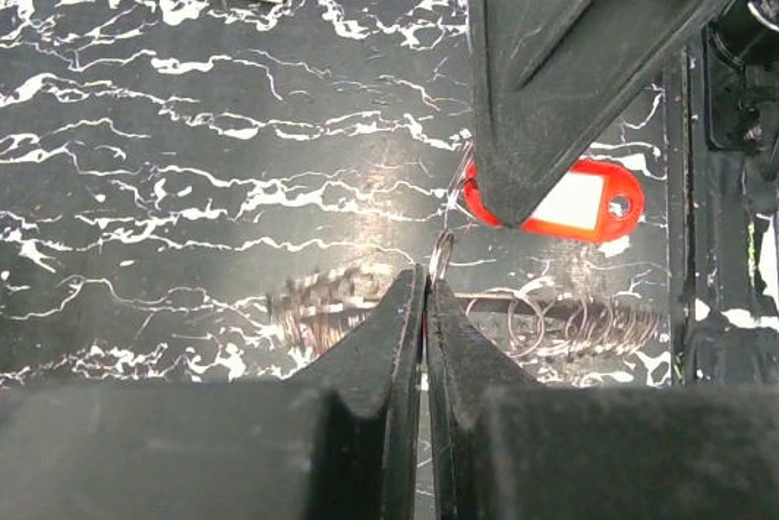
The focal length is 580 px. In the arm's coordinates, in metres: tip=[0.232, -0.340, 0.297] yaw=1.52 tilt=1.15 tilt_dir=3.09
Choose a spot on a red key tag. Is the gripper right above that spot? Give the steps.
Red key tag: pixel (595, 204)
Where the gripper would land: (424, 346)
Offset right in the image: about 0.047 m
Offset up in the image: about 0.022 m
Image right, in the arm's axes = (cos(yaw), sin(yaw)) = (cos(1.52), sin(1.52)) = (0.051, 0.999)
Image up, in the arm's axes = (-sin(yaw), cos(yaw)) = (-0.999, 0.051)
Move = offset right * image right + offset up * image up = 0.047 * (0.051, 0.999) + 0.022 * (-0.999, 0.051) = (-0.020, 0.048) m
New position = tip + move = (0.232, -0.340) + (-0.020, 0.048) = (0.212, -0.292) m
Length of the move = sqrt((-0.020)^2 + 0.048^2) = 0.052 m
Lined up (within 0.02 m)? 0.052 >= 0.02, so no
